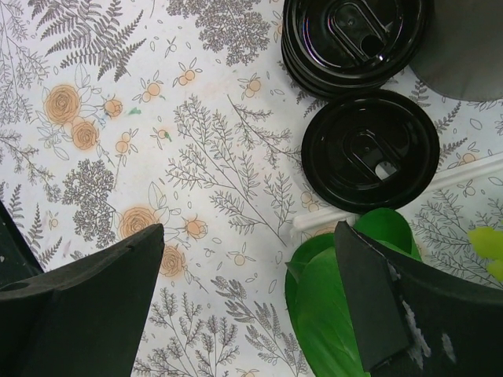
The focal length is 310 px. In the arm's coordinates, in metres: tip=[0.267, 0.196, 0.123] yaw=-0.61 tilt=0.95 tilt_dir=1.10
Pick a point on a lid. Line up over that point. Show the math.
Lid: at (371, 145)
Spot straight below the gripper: (275, 223)
Gap right in the image ~ 0.074 m
Gap up in the image ~ 0.059 m
Image right, in the arm's axes = (cos(yaw), sin(yaw)) = (cos(-0.61), sin(-0.61)) = (0.820, -0.573)
Image up, in the arm's axes = (-sin(yaw), cos(yaw)) = (0.573, 0.820)
Move = gap right * image right + gap up * image up = 0.074 * (0.820, -0.573) + 0.059 * (0.573, 0.820) = (0.094, 0.006) m
Target = tip + move = (0.267, 0.196) + (0.094, 0.006) = (0.361, 0.202) m
Length of the move = sqrt(0.094**2 + 0.006**2) = 0.094 m
Lined up before the move (within 0.02 m)? 0.094 >= 0.02, so no
